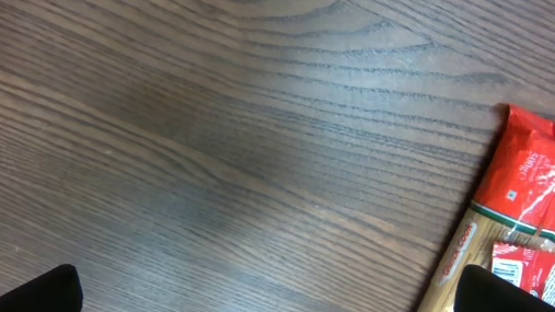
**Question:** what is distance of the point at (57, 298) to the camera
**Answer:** Roughly 3.2 in

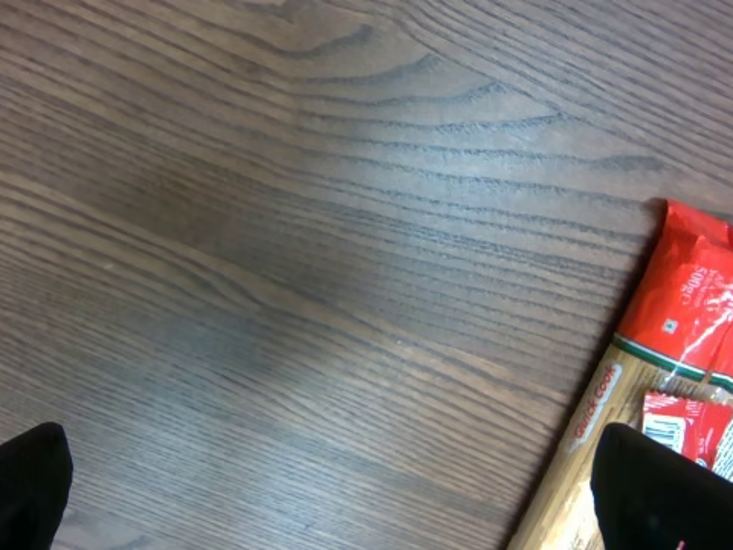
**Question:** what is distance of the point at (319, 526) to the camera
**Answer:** Roughly 10.5 in

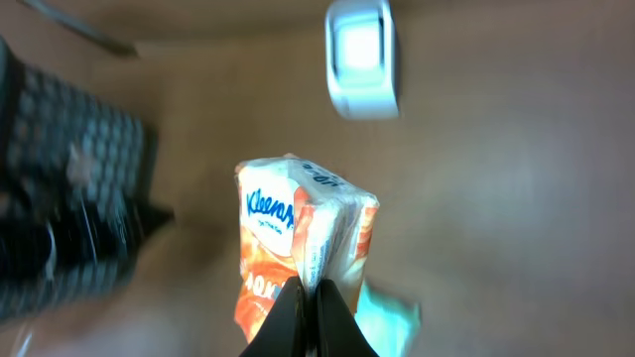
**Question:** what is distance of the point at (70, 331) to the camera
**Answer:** Roughly 28.5 in

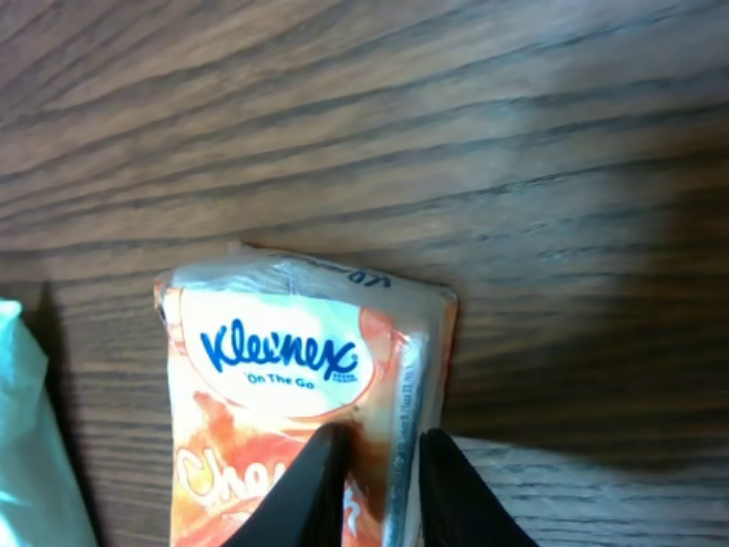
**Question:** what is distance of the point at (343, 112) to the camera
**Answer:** Roughly 3.7 in

